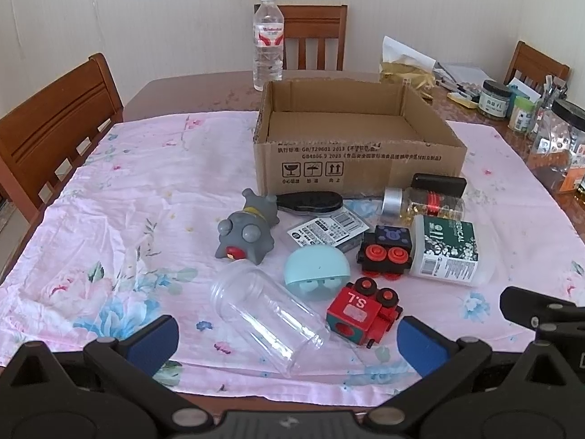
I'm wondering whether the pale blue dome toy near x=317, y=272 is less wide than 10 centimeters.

Yes.

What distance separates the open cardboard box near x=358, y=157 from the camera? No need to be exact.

Roughly 36 centimeters.

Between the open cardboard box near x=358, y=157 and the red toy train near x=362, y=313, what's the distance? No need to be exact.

~18 centimeters

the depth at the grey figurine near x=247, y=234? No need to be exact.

Roughly 31 centimeters.

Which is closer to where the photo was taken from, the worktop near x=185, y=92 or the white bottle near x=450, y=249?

Should be the white bottle.

